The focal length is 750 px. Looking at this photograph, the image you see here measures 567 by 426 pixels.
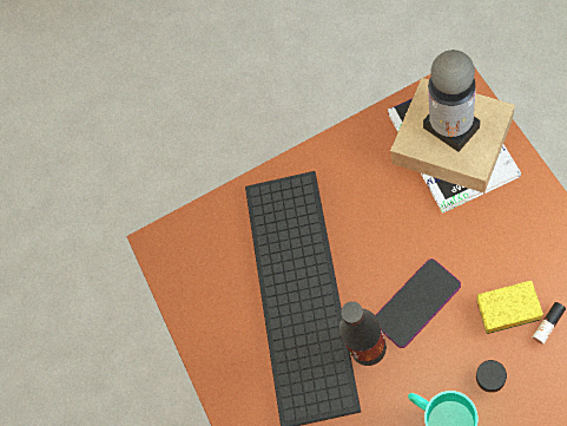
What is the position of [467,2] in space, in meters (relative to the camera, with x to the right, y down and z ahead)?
(0.592, -0.678, 2.390)

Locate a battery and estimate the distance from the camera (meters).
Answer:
(548,322), 1.169 meters

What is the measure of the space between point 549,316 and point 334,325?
13.79 inches

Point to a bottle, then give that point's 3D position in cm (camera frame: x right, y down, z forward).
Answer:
(362, 334), at (11.3, 17.4, 107.4)

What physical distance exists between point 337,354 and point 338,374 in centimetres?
3.2

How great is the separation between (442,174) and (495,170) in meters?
0.098

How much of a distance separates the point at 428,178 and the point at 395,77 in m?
1.095

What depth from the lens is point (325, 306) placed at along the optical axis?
1.261m

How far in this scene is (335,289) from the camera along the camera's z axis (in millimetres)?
1270

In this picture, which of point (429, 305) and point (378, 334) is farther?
point (429, 305)

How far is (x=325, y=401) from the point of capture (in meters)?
1.203

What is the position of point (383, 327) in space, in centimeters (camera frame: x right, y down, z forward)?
(16.5, 18.9, 123.4)

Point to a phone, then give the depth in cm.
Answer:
[417, 302], 123.8 cm

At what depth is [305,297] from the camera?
1272mm

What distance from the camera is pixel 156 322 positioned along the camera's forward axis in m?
2.188

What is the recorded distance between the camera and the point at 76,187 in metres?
2.412

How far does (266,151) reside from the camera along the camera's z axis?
7.636 feet

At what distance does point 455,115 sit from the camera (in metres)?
1.170

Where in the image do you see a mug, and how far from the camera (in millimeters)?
(448,419), 1162 millimeters
